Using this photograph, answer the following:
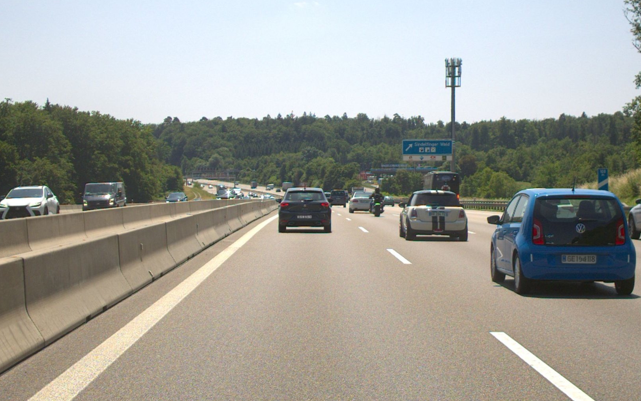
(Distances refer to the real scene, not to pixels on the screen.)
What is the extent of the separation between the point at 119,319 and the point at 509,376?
5.61 meters

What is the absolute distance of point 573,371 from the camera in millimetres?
10983

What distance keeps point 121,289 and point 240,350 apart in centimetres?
475

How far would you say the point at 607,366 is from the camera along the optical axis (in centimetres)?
1128

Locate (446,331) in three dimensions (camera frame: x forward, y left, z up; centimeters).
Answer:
(1400, -130, -134)

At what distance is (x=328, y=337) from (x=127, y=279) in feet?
15.2

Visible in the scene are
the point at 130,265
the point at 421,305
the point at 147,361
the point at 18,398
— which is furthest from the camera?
the point at 130,265

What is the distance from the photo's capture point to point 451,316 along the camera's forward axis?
15.3 m

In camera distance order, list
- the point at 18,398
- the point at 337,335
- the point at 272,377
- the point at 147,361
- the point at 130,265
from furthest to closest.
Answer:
the point at 130,265 → the point at 337,335 → the point at 147,361 → the point at 272,377 → the point at 18,398

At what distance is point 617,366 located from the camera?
11.3m

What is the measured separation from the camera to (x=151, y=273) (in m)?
19.4

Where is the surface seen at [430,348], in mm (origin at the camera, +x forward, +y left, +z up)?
(12487, -1014, -1356)

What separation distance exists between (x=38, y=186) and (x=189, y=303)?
41137 millimetres

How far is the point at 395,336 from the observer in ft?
43.5

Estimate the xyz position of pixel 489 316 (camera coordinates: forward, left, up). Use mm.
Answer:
(15478, -1930, -1315)

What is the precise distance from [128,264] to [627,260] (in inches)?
256

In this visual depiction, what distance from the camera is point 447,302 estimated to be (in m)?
17.3

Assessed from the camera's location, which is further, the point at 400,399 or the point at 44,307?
the point at 44,307

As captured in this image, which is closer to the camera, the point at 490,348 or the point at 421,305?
the point at 490,348

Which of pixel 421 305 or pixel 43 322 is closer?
pixel 43 322

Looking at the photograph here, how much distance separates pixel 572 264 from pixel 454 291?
2333mm

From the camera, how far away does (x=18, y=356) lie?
10787 millimetres

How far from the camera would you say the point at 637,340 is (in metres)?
13.2
